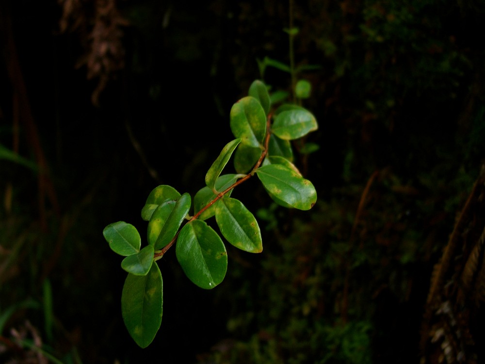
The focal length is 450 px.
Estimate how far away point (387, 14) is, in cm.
30.6
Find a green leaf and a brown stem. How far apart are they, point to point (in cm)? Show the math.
Green leaf: pixel (142, 305), depth: about 20.3 cm
Brown stem: pixel (226, 189), depth: about 22.8 cm
Offset in the image plane: about 6.4 cm
Depth offset = 22.8 - 20.3 = 2.5 cm
Distance = sqrt(offset in the image plane^2 + depth offset^2) = sqrt(6.4^2 + 2.5^2) = 6.9 cm
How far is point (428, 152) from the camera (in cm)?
29.7
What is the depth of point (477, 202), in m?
0.24
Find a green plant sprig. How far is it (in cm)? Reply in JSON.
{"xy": [209, 202], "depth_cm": 22.8}
